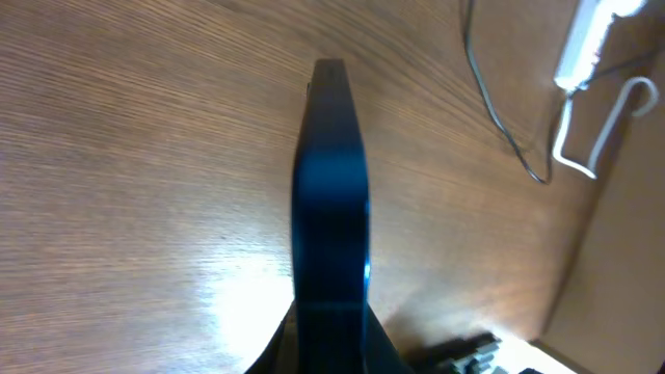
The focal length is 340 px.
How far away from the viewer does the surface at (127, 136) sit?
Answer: It's roughly 0.189 metres from the lens.
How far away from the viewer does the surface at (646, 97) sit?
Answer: It's roughly 0.746 metres from the lens.
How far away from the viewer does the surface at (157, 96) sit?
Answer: It's roughly 0.193 metres from the lens.
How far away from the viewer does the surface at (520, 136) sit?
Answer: It's roughly 0.467 metres from the lens.
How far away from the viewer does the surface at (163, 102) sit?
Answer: It's roughly 0.195 metres from the lens.
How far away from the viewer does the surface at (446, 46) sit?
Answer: It's roughly 0.325 metres from the lens.
